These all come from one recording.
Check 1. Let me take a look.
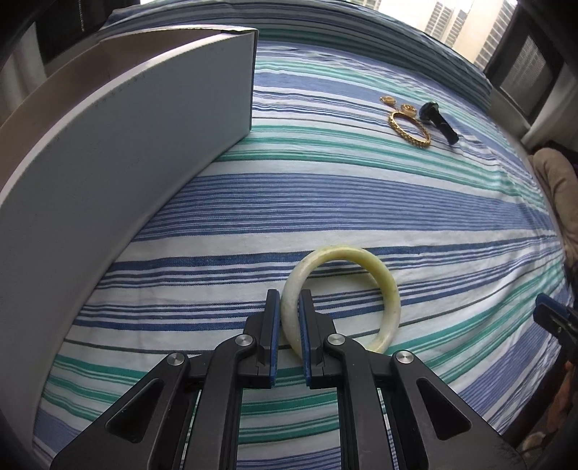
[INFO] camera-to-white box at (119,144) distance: 8.2 centimeters
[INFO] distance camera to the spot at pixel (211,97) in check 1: 11.9 centimeters
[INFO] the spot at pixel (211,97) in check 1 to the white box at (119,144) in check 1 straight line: 6.8 centimeters
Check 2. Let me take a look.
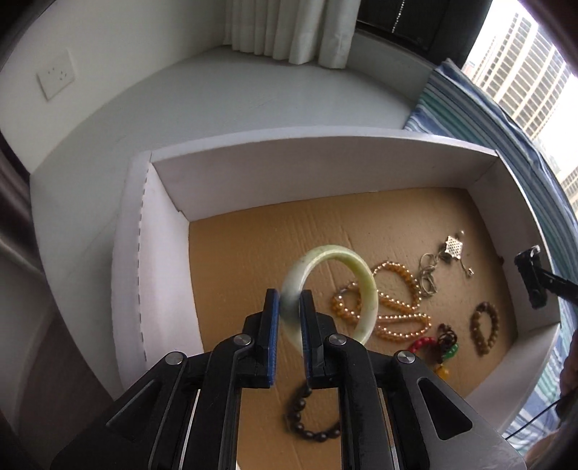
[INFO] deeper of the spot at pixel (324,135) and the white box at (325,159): the white box at (325,159)
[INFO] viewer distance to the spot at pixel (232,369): 6.2 centimeters
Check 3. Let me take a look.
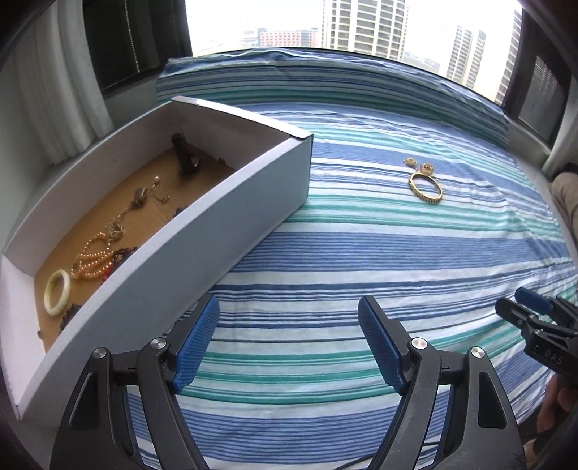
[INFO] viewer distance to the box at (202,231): 16.8 centimeters
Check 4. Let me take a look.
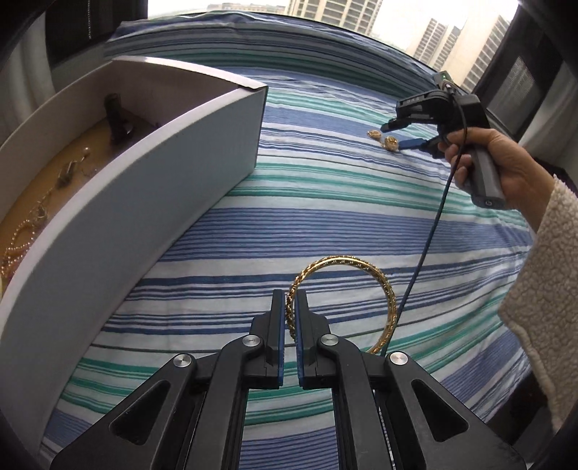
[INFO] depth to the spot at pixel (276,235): 20.2 centimeters
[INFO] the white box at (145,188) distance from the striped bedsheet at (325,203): 17.6 centimeters
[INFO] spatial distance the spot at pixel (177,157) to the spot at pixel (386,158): 29.6 centimeters
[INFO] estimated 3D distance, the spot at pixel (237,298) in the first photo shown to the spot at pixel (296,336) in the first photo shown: 4.2 centimeters
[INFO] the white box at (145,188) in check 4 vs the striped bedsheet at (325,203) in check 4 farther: the striped bedsheet
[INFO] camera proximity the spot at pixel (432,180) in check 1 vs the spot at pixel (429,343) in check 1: the spot at pixel (429,343) in check 1
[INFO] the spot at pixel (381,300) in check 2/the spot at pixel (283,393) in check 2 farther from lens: the spot at pixel (381,300) in check 2
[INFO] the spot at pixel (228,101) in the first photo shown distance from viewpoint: 13.6 centimeters
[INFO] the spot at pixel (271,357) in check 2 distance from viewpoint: 7.1 centimeters
